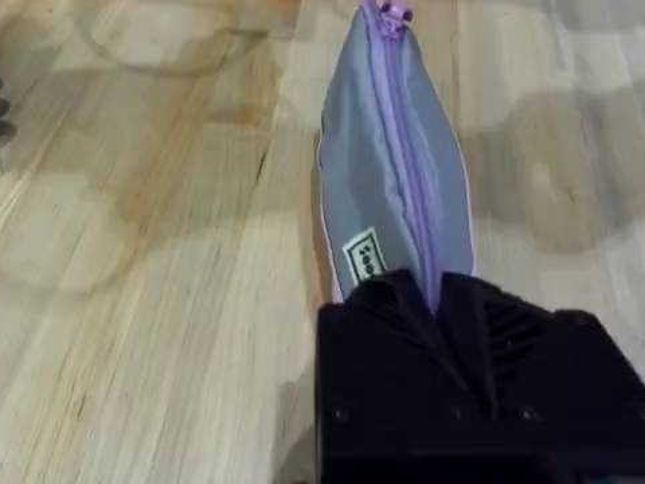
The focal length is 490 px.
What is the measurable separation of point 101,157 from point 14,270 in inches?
3.49

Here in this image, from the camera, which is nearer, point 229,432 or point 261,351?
point 229,432

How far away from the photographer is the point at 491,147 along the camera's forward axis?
355mm

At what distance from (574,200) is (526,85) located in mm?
114

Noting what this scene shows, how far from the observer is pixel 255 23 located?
400 millimetres

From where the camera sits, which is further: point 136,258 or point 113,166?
point 113,166

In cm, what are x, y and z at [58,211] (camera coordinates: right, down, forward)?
(-15.7, -1.8, 28.6)

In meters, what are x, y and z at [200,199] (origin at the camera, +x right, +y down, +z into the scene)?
(-0.076, -0.026, 0.302)

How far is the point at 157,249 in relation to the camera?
28.0 cm

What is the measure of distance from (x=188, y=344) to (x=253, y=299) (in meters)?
0.042

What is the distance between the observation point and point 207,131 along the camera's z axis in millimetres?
332

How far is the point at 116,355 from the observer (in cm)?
24.5

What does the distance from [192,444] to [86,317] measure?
88 mm

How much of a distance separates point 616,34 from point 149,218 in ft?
1.428

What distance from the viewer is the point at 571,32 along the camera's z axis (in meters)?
0.443

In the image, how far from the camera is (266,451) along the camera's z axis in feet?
0.755

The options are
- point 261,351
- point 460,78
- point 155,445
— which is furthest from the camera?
point 460,78

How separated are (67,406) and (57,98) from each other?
0.214 metres

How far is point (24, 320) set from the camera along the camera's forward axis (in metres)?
0.249

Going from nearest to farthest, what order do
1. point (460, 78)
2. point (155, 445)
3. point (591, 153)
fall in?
point (155, 445), point (591, 153), point (460, 78)

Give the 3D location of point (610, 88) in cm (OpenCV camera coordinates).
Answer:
(23.4, -12.5, 40.7)

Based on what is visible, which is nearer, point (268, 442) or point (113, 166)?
point (268, 442)

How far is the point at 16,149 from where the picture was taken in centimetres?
30.6
